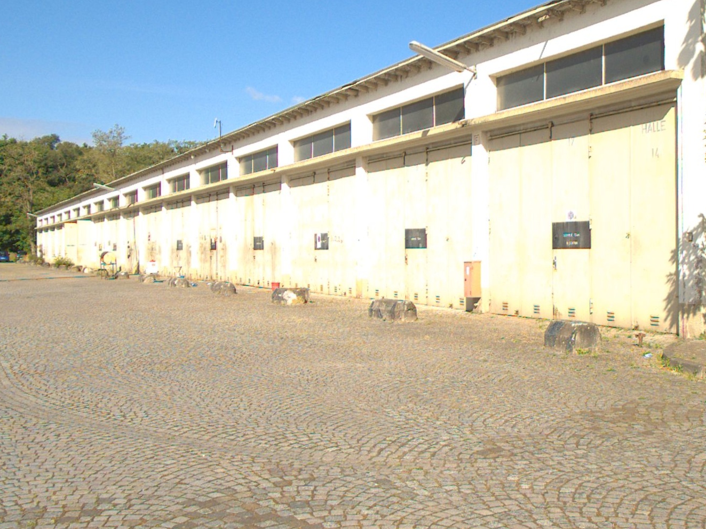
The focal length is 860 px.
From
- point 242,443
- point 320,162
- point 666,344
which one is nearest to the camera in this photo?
point 242,443

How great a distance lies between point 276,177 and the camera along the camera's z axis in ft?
98.2

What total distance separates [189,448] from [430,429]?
208 centimetres

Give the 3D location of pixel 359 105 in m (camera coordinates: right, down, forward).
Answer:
(0.19, -4.18, 23.68)

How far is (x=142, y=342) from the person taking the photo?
1506 cm

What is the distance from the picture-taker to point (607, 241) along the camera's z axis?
1479 cm

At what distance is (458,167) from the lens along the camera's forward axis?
19.3 metres

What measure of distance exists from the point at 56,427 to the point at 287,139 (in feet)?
70.6

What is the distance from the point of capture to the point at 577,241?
1558 centimetres

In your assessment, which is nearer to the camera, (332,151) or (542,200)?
(542,200)

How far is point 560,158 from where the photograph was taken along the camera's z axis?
1596 centimetres

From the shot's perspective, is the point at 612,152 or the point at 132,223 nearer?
the point at 612,152

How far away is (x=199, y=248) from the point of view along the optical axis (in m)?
39.9

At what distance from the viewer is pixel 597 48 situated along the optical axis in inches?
592

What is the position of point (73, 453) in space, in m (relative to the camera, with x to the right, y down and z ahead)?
(-2.17, 1.41, 6.95)

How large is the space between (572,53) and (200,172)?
87.2 feet

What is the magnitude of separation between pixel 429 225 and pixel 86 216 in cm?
5728

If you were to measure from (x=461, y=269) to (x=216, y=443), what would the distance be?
1258 centimetres

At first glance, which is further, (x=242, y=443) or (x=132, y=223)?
(x=132, y=223)

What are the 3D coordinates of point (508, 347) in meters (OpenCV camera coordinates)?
(2.29, 1.18, 12.63)

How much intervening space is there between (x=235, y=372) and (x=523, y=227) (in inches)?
312

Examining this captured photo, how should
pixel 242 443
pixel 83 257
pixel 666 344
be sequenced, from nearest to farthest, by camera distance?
1. pixel 242 443
2. pixel 666 344
3. pixel 83 257

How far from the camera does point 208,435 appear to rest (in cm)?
751
